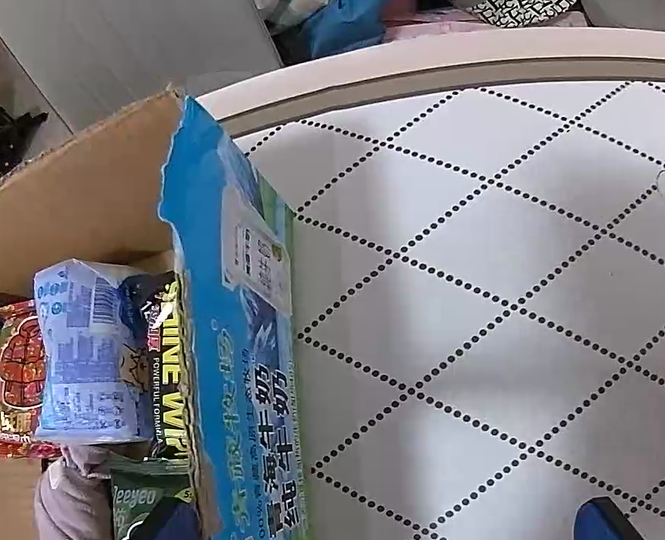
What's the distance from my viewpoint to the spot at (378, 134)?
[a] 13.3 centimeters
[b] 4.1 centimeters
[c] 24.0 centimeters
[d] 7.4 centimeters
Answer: c
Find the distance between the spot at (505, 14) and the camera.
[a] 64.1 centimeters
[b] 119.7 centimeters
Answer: a
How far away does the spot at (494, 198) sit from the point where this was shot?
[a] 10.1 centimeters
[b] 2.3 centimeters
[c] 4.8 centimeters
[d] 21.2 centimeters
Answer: d
